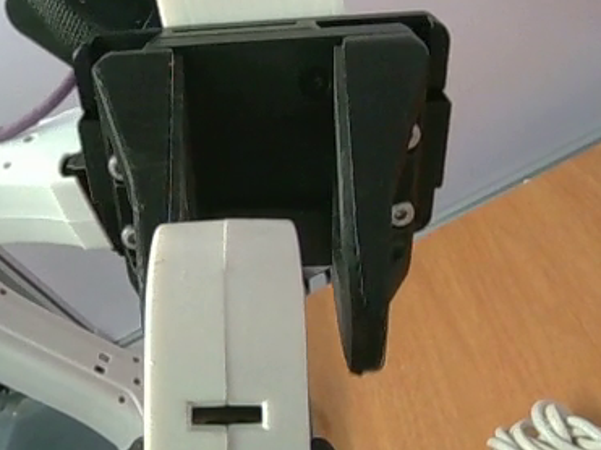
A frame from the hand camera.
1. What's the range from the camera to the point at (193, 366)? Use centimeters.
around 6.2 cm
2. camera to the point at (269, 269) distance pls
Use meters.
around 0.067 m
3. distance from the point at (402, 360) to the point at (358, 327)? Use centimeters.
around 50.0 cm
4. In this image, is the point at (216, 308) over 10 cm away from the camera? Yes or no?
no
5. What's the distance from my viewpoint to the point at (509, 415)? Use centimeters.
around 50.2 cm
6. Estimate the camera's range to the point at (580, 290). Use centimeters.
around 54.6 cm
